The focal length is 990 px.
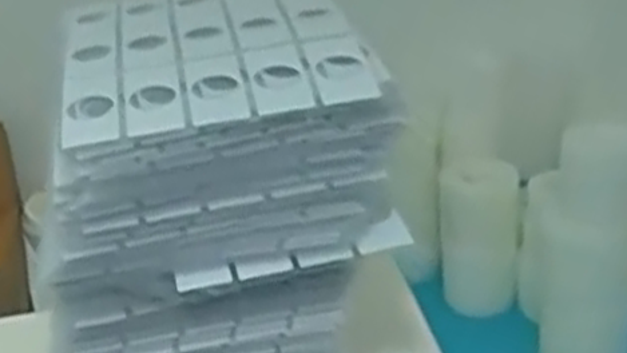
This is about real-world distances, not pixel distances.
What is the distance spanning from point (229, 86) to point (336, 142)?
0.295 feet

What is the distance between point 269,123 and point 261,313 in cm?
16.5

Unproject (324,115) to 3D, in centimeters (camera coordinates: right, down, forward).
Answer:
(0.7, -4.4, 72.3)

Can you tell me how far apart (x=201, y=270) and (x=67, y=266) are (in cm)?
10.1

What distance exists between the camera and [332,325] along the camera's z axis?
31.49 inches

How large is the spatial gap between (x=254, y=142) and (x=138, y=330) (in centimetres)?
19.1

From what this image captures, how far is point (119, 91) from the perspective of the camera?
75.3 centimetres

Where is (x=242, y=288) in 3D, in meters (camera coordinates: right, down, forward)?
(-0.055, 0.087, 0.766)

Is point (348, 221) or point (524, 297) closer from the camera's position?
point (348, 221)

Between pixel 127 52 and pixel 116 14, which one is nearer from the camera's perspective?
pixel 127 52

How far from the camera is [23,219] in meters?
2.175

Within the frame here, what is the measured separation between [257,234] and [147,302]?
0.351 feet

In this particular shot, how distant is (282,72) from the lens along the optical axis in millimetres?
752

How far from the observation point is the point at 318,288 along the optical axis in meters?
0.779

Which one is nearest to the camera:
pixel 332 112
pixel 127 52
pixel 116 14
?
pixel 332 112

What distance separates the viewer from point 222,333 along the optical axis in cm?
79.6

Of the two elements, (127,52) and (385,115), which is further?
(127,52)

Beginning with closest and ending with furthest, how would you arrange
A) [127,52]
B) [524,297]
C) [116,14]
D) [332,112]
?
[332,112]
[127,52]
[116,14]
[524,297]

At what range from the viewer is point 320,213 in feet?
2.481

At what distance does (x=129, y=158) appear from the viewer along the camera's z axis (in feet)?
2.314

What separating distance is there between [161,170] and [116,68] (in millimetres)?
131

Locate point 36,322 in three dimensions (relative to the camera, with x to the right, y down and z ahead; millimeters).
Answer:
(-305, 161, 1067)

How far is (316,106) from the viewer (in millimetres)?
717
